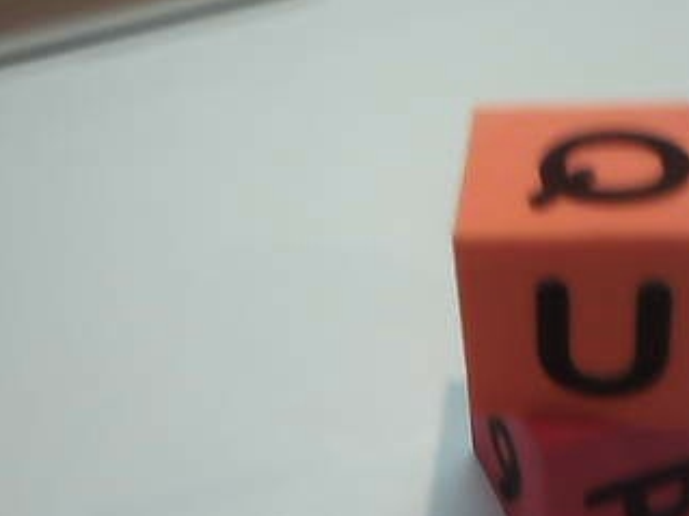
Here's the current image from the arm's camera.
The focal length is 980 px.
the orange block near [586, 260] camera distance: 8 in
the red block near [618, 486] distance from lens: 9 in
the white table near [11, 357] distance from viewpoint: 14 in
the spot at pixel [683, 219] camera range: 8 in
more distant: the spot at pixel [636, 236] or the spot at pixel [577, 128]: the spot at pixel [577, 128]
